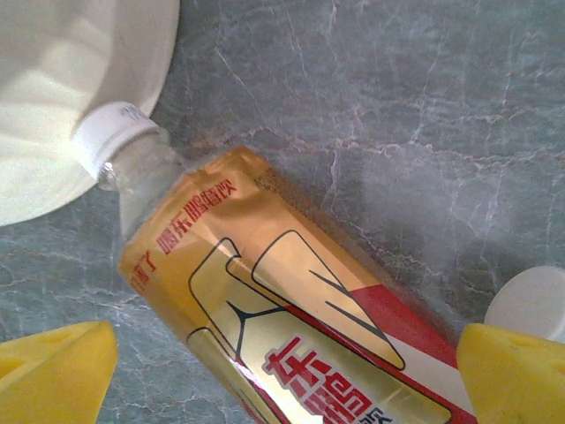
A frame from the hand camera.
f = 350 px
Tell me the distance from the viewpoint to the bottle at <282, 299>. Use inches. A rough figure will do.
4 in.
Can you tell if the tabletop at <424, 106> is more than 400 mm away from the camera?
No.
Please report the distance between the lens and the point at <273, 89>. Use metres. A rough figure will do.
0.15 m.
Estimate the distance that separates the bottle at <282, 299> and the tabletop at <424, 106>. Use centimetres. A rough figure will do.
10 cm.
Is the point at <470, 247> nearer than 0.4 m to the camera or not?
Yes.
